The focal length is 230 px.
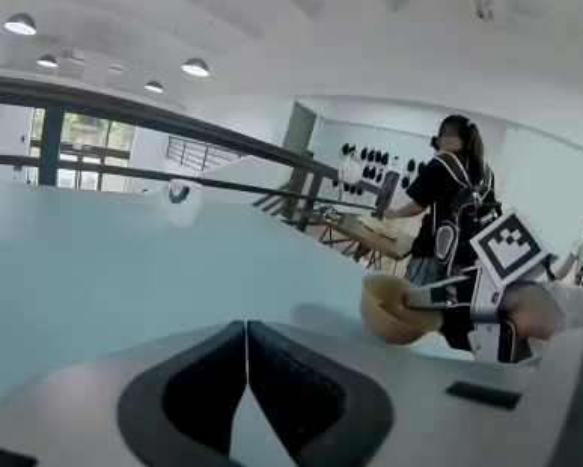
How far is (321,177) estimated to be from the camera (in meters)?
1.457

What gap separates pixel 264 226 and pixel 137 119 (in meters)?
0.526

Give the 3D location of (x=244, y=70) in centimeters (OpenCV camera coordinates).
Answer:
(-80.2, -325.1, 379.5)

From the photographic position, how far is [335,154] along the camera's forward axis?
4.774 meters

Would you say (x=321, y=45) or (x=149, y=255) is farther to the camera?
(x=321, y=45)

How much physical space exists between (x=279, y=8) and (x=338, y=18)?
3.151ft

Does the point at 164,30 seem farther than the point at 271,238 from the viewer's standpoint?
Yes

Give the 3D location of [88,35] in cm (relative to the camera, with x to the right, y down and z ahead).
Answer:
(-390.4, -407.3, 241.2)

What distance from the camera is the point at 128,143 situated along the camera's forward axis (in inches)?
194.50

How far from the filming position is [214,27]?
120.77 inches

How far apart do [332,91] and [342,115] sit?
1333 mm

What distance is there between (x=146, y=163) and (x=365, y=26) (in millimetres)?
6058

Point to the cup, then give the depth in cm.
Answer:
(183, 196), 41.0 cm

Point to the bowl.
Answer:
(384, 315)

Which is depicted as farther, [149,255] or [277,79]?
[277,79]

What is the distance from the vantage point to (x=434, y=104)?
2.339m

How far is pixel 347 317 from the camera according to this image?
0.331m

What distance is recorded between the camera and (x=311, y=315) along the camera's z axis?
0.306m

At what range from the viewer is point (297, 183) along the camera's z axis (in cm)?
337.7
